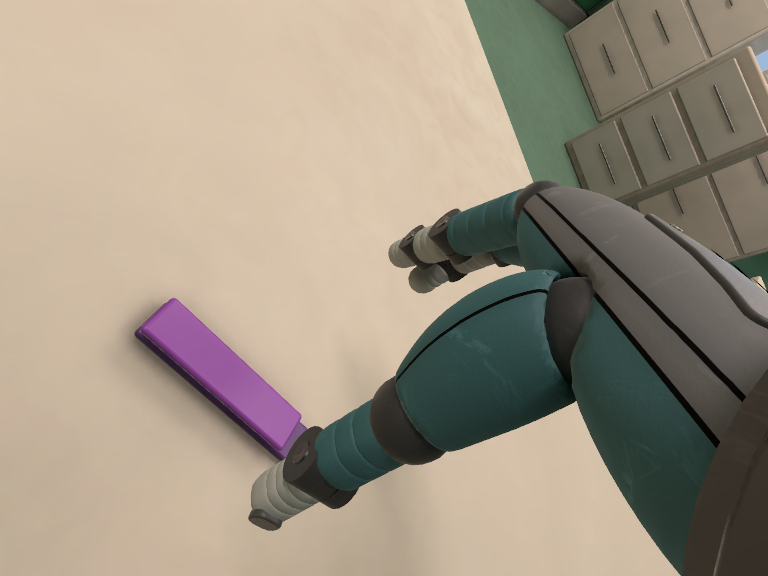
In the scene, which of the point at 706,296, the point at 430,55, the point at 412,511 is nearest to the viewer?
the point at 706,296

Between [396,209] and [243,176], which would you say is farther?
[396,209]

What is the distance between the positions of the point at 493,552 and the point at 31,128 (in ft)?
1.10

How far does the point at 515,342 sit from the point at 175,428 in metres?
0.16

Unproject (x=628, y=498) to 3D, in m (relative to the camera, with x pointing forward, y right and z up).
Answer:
(0.062, 0.032, -0.028)

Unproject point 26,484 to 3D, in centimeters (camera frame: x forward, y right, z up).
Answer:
(15.1, -11.6, -6.4)

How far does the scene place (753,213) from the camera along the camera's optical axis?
11.910 ft

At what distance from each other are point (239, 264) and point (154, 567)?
5.12 inches

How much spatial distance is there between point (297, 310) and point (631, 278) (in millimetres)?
199

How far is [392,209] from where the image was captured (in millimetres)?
338

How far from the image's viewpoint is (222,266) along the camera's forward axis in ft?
0.74

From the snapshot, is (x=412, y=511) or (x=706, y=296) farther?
(x=412, y=511)

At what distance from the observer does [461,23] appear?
54.4 cm

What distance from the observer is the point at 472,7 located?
2.84 meters

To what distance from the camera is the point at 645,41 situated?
3.92 m

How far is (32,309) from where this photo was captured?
16.7cm

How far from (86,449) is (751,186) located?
461.6 centimetres

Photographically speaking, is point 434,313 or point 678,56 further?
point 678,56

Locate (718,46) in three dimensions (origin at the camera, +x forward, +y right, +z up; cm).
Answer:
(362.2, 259.4, 187.3)

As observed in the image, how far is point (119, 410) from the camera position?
0.578 feet

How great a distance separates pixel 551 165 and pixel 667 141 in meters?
0.70

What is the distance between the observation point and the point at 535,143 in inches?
114.25

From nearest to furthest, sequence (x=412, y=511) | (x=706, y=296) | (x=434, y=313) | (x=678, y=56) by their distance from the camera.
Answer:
(x=706, y=296), (x=412, y=511), (x=434, y=313), (x=678, y=56)
